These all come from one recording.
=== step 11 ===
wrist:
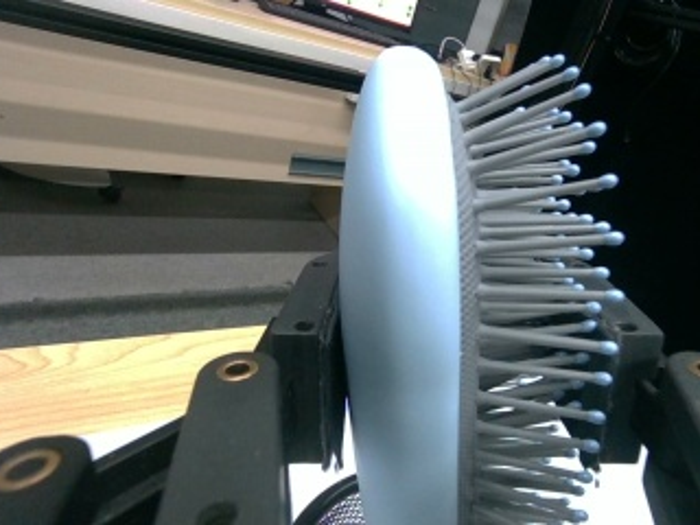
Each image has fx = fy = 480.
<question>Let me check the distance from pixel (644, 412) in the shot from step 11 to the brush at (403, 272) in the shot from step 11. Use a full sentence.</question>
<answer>As the crow flies, pixel (644, 412) in the shot from step 11 to the brush at (403, 272) in the shot from step 11 is 4.6 centimetres.</answer>
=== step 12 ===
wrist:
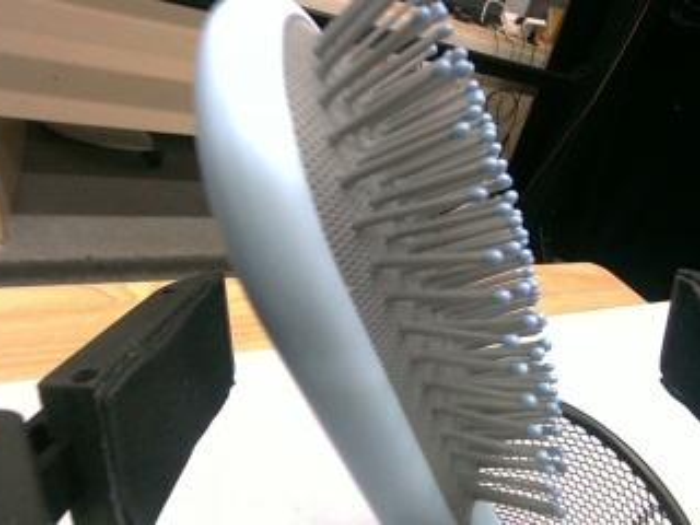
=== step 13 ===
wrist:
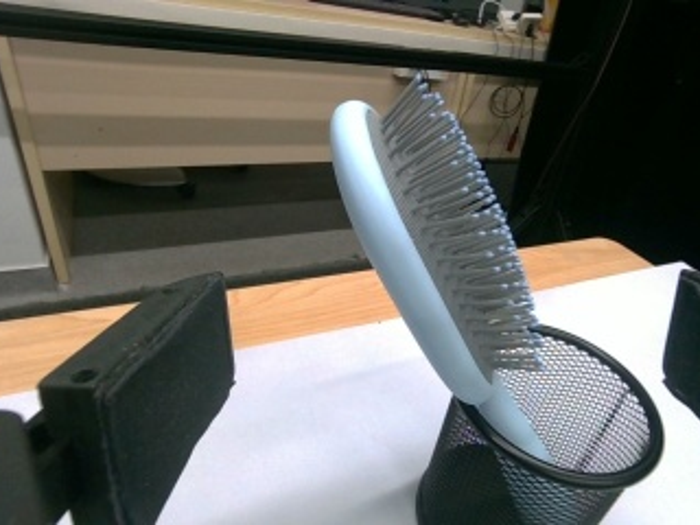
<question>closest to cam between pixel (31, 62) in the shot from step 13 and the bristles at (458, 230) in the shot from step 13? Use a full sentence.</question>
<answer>Looking at pixel (31, 62) in the shot from step 13 and the bristles at (458, 230) in the shot from step 13, the camera sits closer to the bristles at (458, 230) in the shot from step 13.</answer>
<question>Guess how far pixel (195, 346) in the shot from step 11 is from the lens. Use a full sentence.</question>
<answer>Pixel (195, 346) in the shot from step 11 sits 35.2 centimetres from the camera.</answer>
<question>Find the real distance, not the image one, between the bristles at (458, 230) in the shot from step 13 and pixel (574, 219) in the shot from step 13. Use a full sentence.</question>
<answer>A straight line from the bristles at (458, 230) in the shot from step 13 to pixel (574, 219) in the shot from step 13 would be 149.1 centimetres long.</answer>
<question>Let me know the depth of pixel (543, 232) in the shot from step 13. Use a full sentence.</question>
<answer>The depth of pixel (543, 232) in the shot from step 13 is 146.9 centimetres.</answer>
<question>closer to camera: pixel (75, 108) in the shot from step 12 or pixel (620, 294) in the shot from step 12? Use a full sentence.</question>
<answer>Pixel (75, 108) in the shot from step 12 and pixel (620, 294) in the shot from step 12 differ in depth, and the closer of them is pixel (620, 294) in the shot from step 12.</answer>
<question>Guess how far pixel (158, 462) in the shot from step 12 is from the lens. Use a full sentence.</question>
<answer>The z-distance from the camera to pixel (158, 462) in the shot from step 12 is 7.1 centimetres.</answer>
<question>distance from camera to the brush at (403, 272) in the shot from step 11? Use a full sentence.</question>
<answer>The brush at (403, 272) in the shot from step 11 sits 6.9 centimetres from the camera.</answer>
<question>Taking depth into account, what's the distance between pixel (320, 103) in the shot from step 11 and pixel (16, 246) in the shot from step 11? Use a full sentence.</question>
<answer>Measured point to point, pixel (320, 103) in the shot from step 11 and pixel (16, 246) in the shot from step 11 are 90.8 centimetres apart.</answer>
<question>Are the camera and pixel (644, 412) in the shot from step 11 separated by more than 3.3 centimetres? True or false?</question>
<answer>true</answer>
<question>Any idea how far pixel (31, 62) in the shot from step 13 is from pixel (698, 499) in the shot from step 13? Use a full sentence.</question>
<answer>Measured in 3D, the distance from pixel (31, 62) in the shot from step 13 to pixel (698, 499) in the shot from step 13 is 131.0 centimetres.</answer>
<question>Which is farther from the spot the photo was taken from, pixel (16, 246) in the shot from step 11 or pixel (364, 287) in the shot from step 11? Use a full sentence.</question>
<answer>Comparing how far pixel (16, 246) in the shot from step 11 and pixel (364, 287) in the shot from step 11 are from the camera, the farther is pixel (16, 246) in the shot from step 11.</answer>
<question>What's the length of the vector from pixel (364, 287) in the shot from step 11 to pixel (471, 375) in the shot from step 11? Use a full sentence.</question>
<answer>From pixel (364, 287) in the shot from step 11 to pixel (471, 375) in the shot from step 11 it is 2.2 centimetres.</answer>
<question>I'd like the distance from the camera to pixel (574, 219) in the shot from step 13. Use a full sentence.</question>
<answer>Measured from the camera, pixel (574, 219) in the shot from step 13 is 145.6 centimetres away.</answer>
